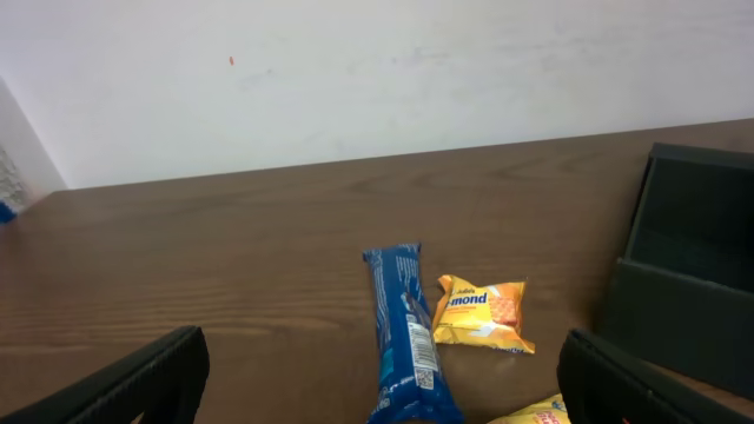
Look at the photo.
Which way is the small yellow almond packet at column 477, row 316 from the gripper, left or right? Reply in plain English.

Right, no doubt.

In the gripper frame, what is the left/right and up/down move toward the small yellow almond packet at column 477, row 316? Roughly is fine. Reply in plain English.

It's 3 inches to the right and 5 inches down.

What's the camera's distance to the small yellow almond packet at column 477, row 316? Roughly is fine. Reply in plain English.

It's 11 inches away.

